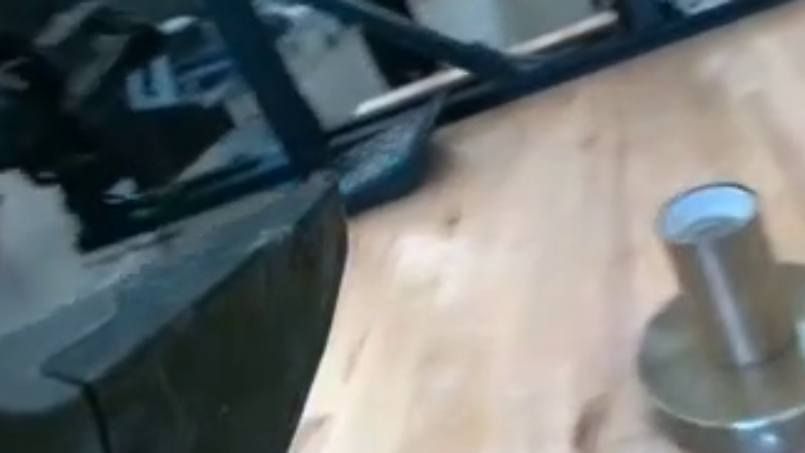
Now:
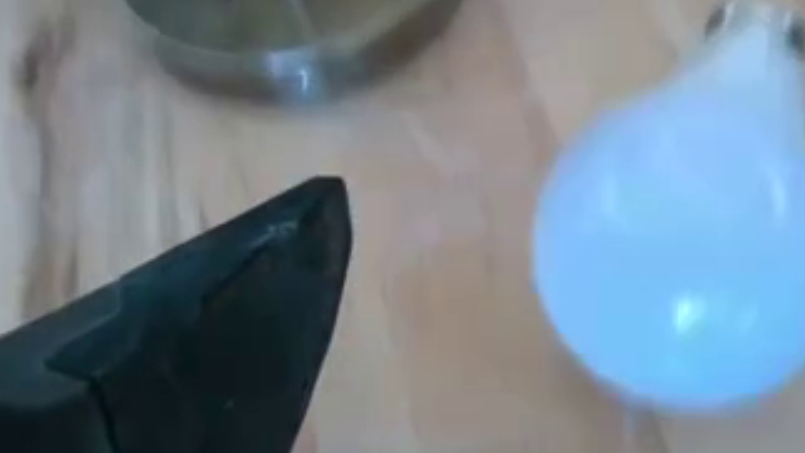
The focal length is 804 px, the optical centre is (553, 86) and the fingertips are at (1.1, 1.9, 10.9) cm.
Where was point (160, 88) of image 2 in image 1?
[664, 447]
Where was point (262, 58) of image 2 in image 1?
[736, 423]
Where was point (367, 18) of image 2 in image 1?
out of view
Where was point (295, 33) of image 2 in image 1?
[757, 406]
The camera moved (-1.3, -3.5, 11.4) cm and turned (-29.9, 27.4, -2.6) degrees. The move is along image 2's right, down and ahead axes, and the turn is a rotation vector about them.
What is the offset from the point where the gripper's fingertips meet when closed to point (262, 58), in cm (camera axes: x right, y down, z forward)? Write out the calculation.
Same point in image 1: (736, 423)
Lens distortion: small
With the camera's turn undone = (736, 423) rotated by (29.9, -27.4, 2.6) degrees = (331, -23)
Shift in y = -23 - 58 = -81 px
Pixels from centre = -23 - 86 = -109 px
Depth = (focal length * move down - pixels from centre * move ahead) / shift = (804 * (-3.5) - (-109) * 11.4) / (-81) = (-2814 - (-1242.6)) / (-81) = -1571.4 / (-81) = 19.4 cm
Right of the camera = (x - centre x) * depth / focal length = (262 - 553) * 19.4 / 804 = -7.0 cm
Down from the camera = (y - centre y) * depth / focal length = (58 - 86) * 19.4 / 804 = -0.7 cm
Offset = (right, down, depth) - fingertips = (-7.0, -0.7, 19.4) - (1.1, 1.9, 10.9) = (-8.1, -2.6, 8.5) cm
If I closed now, would that point be between the fingertips? no
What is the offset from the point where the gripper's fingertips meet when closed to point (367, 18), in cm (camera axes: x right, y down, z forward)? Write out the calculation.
Same point in image 1: out of view, so can't triangulate
Depth ~ 20.6 cm
Right of the camera = (x - centre x) * depth / focal length = (367 - 553) * 20.6 / 804 = -4.8 cm
Down from the camera = (y - centre y) * depth / focal length = (18 - 86) * 20.6 / 804 = -1.7 cm
Offset = (right, down, depth) - fingertips = (-4.8, -1.7, 20.6) - (1.1, 1.9, 10.9) = (-5.9, -3.6, 9.7) cm
If I closed now, would that point be between the fingertips? no
